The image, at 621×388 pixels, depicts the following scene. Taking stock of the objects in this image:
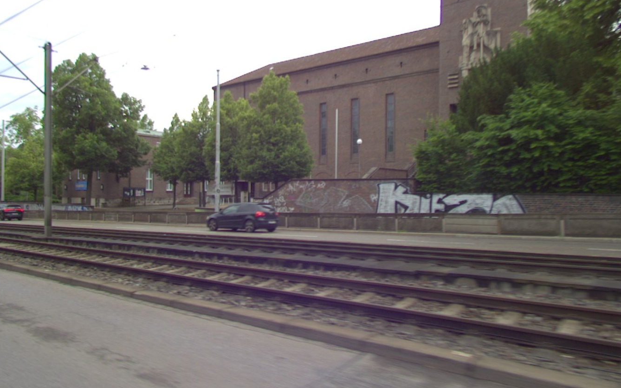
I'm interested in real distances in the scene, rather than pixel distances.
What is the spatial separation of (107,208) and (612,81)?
47.1 m

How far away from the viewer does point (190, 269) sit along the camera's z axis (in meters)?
9.91

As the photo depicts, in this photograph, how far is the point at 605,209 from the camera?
18.3 m

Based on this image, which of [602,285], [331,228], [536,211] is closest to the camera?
[602,285]

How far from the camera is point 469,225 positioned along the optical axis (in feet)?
63.0

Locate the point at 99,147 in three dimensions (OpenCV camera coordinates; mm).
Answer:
(-20472, -4347, 43227)

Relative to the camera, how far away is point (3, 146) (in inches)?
2664

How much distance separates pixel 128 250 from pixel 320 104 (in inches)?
1827

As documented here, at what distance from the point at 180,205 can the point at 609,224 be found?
162 feet

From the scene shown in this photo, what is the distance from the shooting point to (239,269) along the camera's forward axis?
404 inches

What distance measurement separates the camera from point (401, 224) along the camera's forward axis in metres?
21.0

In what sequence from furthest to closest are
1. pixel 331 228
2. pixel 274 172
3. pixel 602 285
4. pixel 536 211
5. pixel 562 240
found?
pixel 274 172 > pixel 331 228 > pixel 536 211 > pixel 562 240 > pixel 602 285

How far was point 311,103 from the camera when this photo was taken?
2286 inches

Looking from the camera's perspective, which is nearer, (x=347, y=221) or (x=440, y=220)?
(x=440, y=220)

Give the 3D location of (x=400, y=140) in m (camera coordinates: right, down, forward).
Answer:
(9.68, -5.67, 51.21)

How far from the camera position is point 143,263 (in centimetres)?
1096

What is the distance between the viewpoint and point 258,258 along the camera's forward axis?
10.8 meters

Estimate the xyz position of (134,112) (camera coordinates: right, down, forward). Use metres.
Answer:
(-19.37, -8.76, 49.41)

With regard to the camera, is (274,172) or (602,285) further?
(274,172)

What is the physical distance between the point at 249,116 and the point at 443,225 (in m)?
26.5

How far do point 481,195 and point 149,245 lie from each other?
1474 centimetres

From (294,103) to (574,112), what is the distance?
23.7m

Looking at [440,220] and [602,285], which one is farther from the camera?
[440,220]
